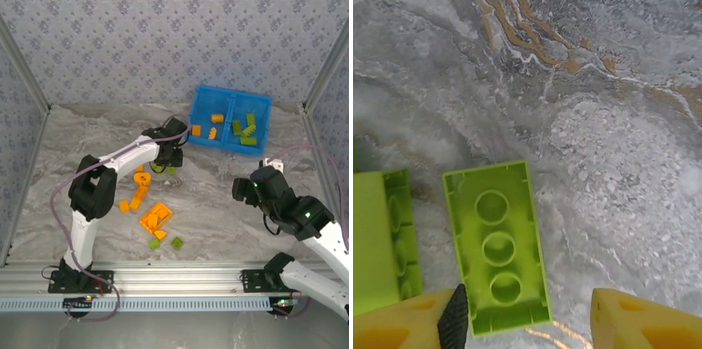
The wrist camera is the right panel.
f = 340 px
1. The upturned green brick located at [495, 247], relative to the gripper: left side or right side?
From what I can see, left.
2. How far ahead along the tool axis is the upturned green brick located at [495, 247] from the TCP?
3.7 cm forward.
